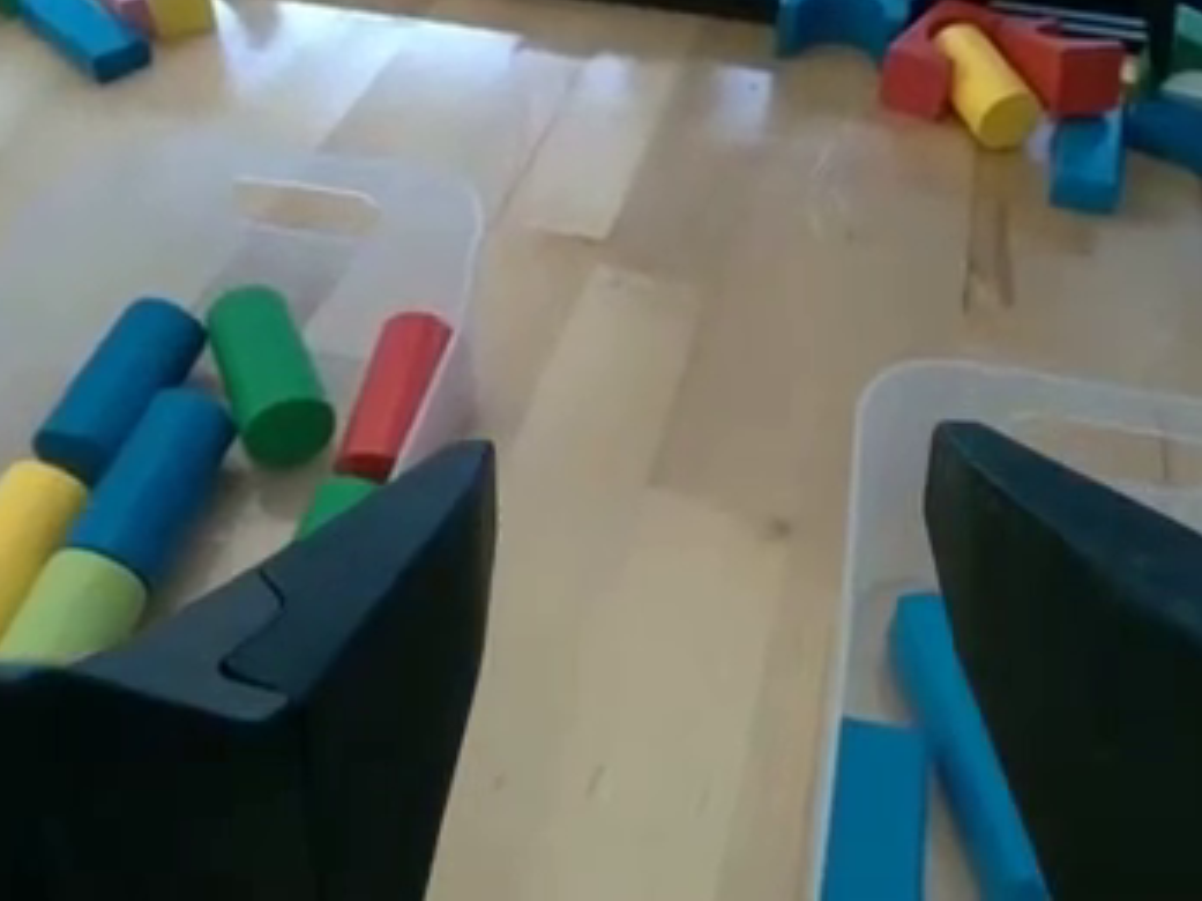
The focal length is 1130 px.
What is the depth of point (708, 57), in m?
0.561
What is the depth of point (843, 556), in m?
0.344
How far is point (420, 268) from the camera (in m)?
0.444
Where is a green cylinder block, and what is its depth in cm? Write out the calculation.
Position in the image: (275, 396)
Endpoints: (226, 392), (310, 359)
Span in the image = sqrt((310 - 226)**2 + (392 - 359)**2) = 90 px
Physical span ~ 2.8 cm
Depth = focal length * physical span / span in the image = 1130 * 2.8 / 90 = 35.2 cm
